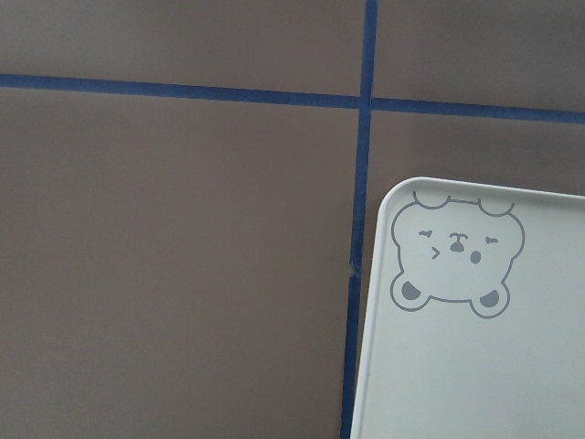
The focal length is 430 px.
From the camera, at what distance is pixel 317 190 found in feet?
1.134

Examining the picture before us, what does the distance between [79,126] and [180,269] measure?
0.448ft

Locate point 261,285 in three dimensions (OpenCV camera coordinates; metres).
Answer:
(-0.025, 0.052, 0.347)

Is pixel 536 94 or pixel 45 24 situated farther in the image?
pixel 536 94

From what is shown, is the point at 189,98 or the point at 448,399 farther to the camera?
the point at 448,399

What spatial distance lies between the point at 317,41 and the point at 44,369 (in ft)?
1.126

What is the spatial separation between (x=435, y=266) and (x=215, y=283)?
18.2cm

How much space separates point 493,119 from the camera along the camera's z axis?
350mm

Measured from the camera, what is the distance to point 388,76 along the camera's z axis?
343mm

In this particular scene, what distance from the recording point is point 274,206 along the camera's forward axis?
345 millimetres

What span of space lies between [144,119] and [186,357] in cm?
19.4

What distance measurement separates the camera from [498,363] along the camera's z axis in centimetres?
36.1

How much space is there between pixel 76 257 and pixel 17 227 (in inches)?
2.00

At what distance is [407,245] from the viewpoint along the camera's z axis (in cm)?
35.1

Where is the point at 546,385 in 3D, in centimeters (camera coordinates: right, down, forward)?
(21.8, 14.1, 36.4)

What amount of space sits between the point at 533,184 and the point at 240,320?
0.269 metres

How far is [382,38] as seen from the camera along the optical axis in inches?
13.43

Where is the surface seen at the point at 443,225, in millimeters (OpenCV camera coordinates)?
(125, 3, 352)

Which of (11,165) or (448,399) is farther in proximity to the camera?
(448,399)

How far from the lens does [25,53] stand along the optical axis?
32.7cm

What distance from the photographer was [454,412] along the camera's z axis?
0.360 metres
